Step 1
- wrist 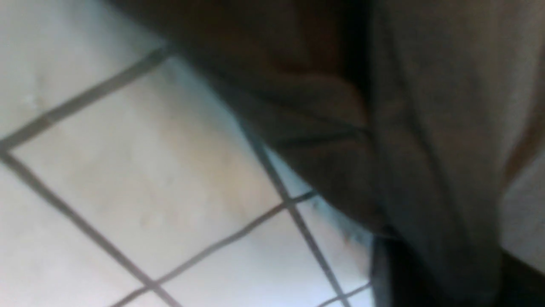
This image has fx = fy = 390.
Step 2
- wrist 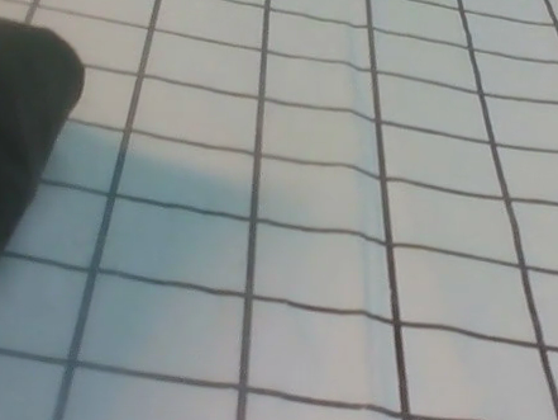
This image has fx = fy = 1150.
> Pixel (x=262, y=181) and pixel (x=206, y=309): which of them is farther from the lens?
Pixel (x=262, y=181)
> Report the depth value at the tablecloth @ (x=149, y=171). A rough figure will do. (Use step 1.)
85 millimeters
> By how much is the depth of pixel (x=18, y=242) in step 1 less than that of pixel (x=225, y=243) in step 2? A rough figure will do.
291 millimeters
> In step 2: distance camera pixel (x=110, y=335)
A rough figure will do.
330 millimeters
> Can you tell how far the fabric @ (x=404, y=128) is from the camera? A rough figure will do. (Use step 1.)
87 millimeters
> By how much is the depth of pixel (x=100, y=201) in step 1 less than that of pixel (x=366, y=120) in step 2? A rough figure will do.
368 millimeters
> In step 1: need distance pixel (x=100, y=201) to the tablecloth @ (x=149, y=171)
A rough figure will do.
12 millimeters
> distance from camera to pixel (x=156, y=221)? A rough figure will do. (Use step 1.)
92 millimeters
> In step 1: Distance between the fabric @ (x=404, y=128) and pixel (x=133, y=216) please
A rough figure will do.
65 millimeters
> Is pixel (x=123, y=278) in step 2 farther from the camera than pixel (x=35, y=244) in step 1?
Yes
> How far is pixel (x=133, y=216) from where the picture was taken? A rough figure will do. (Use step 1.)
89 millimeters
